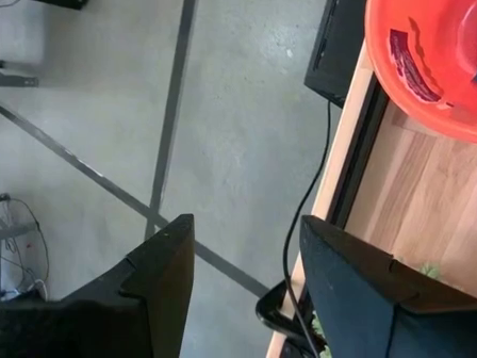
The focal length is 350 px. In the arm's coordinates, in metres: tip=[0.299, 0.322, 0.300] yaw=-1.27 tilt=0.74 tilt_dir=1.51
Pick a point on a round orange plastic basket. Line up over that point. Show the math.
Round orange plastic basket: pixel (428, 11)
Where the gripper would land: (429, 163)
Gap right in the image ≈ 0.002 m
Gap up in the image ≈ 0.129 m
Image right, in the arm's axes = (cos(yaw), sin(yaw)) = (cos(-1.27), sin(-1.27)) = (0.296, -0.955)
Image up, in the arm's axes = (-sin(yaw), cos(yaw)) = (0.955, 0.296)
Move = gap right × image right + gap up × image up = 0.002 × (0.296, -0.955) + 0.129 × (0.955, 0.296) = (0.124, 0.036) m
Goal = tip + move = (0.299, 0.322) + (0.124, 0.036) = (0.423, 0.358) m
Length of the move = √(0.124² + 0.036²) = 0.129 m
Lined up before moving (within 0.02 m)? 0.129 ≥ 0.02, so no
